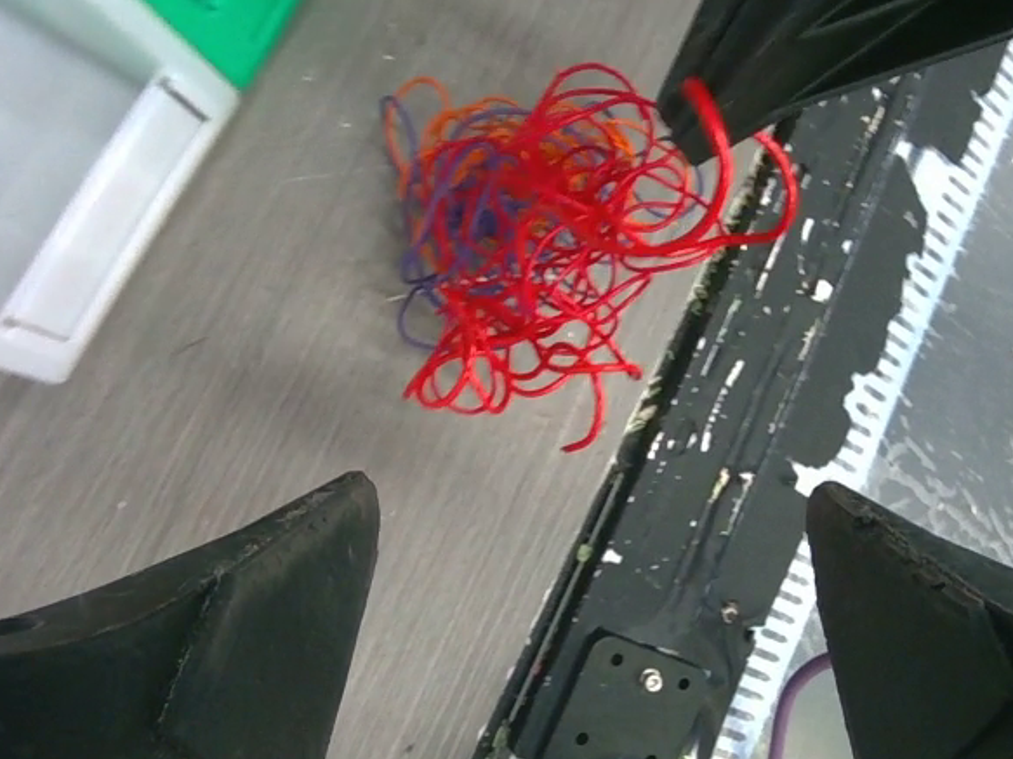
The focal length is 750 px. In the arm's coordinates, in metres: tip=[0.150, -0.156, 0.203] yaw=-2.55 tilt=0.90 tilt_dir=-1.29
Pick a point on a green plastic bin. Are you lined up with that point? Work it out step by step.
Green plastic bin: at (230, 11)
Spot straight below the gripper: (439, 426)
Gap right in the image: about -0.076 m
Gap up in the image: about 0.146 m
Image right, in the arm's axes = (cos(yaw), sin(yaw)) = (cos(-2.55), sin(-2.55)) = (-0.830, -0.558)
Image up, in the arm's axes = (-sin(yaw), cos(yaw)) = (0.558, -0.830)
Move = gap right * image right + gap up * image up = -0.076 * (-0.830, -0.558) + 0.146 * (0.558, -0.830) = (0.145, -0.079) m
New position = tip + move = (0.150, -0.156) + (0.145, -0.079) = (0.295, -0.235) m
Distance to move = sqrt(0.145^2 + (-0.079)^2) = 0.165 m
Lined up (within 0.02 m)? 0.165 >= 0.02, so no
